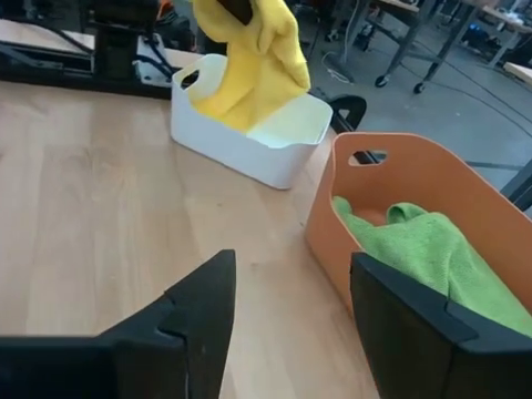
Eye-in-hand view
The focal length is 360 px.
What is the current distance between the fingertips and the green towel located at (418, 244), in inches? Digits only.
9.6
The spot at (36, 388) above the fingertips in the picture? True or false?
false
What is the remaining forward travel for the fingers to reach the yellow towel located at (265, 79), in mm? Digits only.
336
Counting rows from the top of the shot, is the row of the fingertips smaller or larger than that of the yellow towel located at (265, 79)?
larger
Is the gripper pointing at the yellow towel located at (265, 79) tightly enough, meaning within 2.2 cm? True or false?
false
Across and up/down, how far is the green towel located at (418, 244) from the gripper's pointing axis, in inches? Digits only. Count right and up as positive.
(5.0, -3.6)
